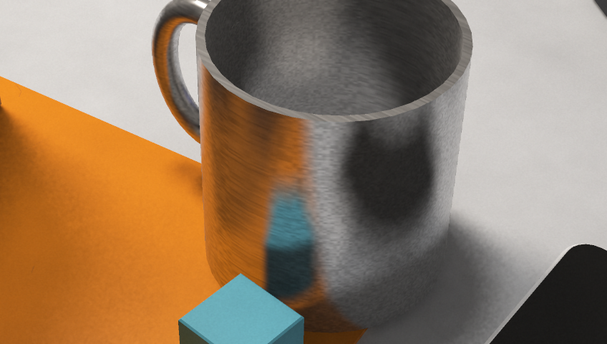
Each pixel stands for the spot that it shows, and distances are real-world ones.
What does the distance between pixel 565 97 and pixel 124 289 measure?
212 mm

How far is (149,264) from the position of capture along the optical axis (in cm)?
46.0

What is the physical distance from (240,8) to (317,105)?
0.062m

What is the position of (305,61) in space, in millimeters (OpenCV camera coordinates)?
(1, -41, 466)

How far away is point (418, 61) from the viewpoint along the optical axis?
1.472 ft

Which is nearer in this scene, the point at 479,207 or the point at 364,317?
the point at 364,317

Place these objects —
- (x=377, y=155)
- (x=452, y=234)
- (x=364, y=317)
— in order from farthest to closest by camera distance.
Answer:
1. (x=452, y=234)
2. (x=364, y=317)
3. (x=377, y=155)

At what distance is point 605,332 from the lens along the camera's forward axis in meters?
0.431

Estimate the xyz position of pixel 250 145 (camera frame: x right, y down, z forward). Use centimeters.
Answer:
(-1.6, -0.8, 39.1)

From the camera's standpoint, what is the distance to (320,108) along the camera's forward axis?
48.2 cm

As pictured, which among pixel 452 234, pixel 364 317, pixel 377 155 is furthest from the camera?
pixel 452 234

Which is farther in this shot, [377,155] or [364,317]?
[364,317]

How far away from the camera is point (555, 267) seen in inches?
17.88

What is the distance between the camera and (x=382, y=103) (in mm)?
473

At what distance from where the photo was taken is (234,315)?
404 millimetres

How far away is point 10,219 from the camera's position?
18.74 inches

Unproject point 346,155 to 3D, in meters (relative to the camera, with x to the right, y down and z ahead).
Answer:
(0.013, -0.005, 0.383)

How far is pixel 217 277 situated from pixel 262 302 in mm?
47

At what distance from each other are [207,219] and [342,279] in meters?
0.055

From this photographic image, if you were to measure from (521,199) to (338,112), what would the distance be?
0.261 feet

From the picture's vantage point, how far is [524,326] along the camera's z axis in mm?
433

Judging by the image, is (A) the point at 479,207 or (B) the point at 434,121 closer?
(B) the point at 434,121
